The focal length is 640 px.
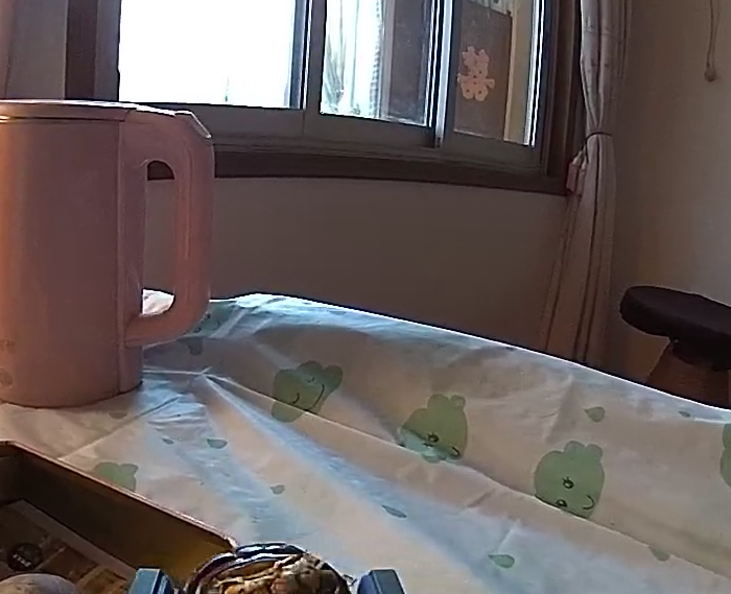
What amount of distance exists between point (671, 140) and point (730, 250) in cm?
46.6

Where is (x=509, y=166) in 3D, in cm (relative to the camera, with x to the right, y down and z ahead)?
(49.0, -45.0, 211.7)

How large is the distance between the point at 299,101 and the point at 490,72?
2.891 feet

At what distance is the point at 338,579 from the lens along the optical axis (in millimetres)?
109

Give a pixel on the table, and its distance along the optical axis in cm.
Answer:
[619, 538], 32.8 cm

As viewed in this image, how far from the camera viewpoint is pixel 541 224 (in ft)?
7.378

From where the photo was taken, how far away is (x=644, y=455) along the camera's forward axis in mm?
363

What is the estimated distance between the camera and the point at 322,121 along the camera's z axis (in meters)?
1.547

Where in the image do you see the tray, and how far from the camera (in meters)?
(97,506), 0.256 meters

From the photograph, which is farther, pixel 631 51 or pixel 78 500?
pixel 631 51

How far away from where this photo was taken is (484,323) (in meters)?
2.137

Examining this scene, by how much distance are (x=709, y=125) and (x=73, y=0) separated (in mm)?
2171

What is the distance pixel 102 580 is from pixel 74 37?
42.09 inches

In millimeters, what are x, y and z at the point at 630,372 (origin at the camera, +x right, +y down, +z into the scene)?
(1035, 249, 2338)

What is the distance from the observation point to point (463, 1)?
1.885 m

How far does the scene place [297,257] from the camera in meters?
1.528

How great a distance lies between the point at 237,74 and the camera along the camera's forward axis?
1407 mm

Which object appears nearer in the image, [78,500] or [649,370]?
[78,500]
